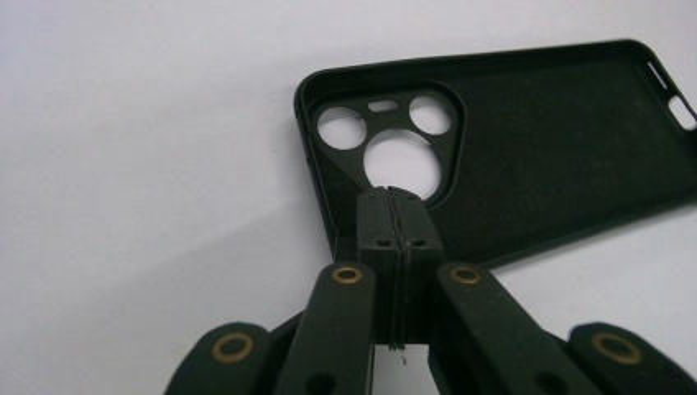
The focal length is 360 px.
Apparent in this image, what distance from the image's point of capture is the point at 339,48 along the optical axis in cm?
15.1

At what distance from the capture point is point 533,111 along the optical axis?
0.156 m

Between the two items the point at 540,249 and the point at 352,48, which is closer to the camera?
the point at 540,249

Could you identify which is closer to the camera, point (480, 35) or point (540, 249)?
point (540, 249)

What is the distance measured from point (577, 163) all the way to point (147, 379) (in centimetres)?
16.9

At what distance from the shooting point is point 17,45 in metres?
0.128

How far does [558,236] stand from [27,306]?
0.536 ft

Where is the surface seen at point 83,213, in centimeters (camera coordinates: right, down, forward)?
(-8.1, 0.5, 10.7)

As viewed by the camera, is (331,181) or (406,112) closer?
(331,181)

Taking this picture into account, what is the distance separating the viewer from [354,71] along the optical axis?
0.128m

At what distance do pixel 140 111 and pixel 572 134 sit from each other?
6.84 inches

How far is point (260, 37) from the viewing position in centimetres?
14.7

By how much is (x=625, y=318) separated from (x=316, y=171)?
0.357 feet

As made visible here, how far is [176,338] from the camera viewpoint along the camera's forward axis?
9.7 cm

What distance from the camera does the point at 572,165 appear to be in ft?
0.477

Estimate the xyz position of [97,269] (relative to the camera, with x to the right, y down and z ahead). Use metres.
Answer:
(-0.072, 0.020, 0.101)

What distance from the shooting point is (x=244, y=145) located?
0.125 meters

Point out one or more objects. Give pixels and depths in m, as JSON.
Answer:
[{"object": "phone case", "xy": [528, 157], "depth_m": 0.142}]
